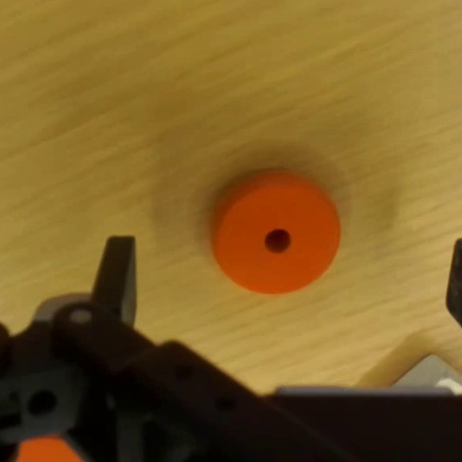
### Before I do anything, I need to know how wide the orange disc @ (277, 262) is.
36 millimeters

